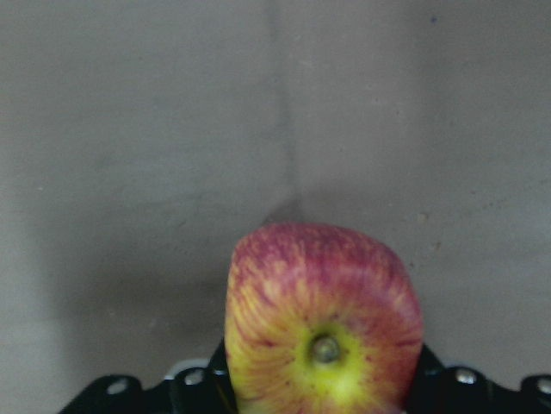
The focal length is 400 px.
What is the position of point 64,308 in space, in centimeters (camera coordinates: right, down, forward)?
(-9.6, 4.5, 17.7)

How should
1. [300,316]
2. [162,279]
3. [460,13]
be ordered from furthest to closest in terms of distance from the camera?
1. [162,279]
2. [460,13]
3. [300,316]

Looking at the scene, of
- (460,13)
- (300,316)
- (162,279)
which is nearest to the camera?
(300,316)

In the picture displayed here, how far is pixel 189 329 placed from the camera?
17.7 centimetres

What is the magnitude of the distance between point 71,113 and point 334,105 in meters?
0.105

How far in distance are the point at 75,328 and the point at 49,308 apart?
0.56 inches

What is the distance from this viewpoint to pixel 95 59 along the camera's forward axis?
0.157m

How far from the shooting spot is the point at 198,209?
0.549 feet

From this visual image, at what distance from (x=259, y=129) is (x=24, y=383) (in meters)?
0.158

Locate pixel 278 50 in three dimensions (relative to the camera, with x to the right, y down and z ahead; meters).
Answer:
(-0.002, -0.060, 0.155)

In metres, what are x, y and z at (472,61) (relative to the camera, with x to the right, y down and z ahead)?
(0.073, -0.056, 0.155)

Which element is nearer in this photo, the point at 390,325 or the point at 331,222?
the point at 390,325

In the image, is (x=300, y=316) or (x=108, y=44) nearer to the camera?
(x=300, y=316)

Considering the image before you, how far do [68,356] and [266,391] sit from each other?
0.384 feet

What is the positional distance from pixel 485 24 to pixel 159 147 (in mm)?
136

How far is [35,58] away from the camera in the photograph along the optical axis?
0.157 meters

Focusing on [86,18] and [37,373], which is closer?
[86,18]

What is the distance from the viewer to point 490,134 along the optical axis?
0.526ft

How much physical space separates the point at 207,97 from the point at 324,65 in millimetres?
47

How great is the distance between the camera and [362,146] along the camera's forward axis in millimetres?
162

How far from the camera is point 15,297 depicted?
0.176 meters

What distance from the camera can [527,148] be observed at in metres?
0.161

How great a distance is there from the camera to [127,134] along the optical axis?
0.532 ft
